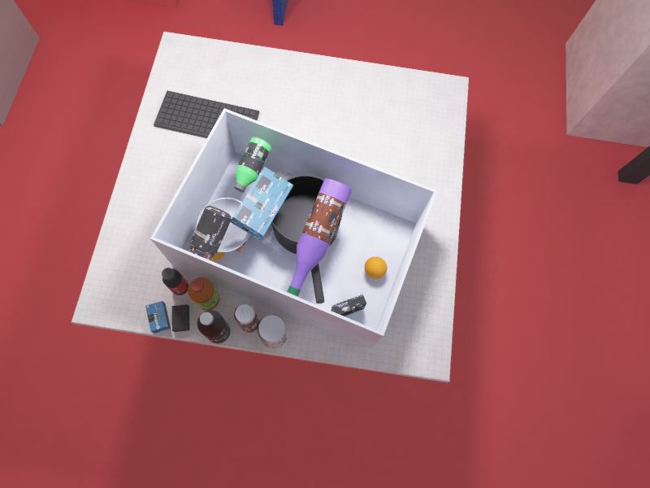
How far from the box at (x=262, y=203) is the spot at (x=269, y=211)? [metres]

0.03 m

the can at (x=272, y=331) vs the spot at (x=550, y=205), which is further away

the spot at (x=550, y=205)

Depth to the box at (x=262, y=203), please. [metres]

1.32 m

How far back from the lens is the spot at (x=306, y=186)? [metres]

1.47 m

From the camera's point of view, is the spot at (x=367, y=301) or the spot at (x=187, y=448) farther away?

the spot at (x=187, y=448)

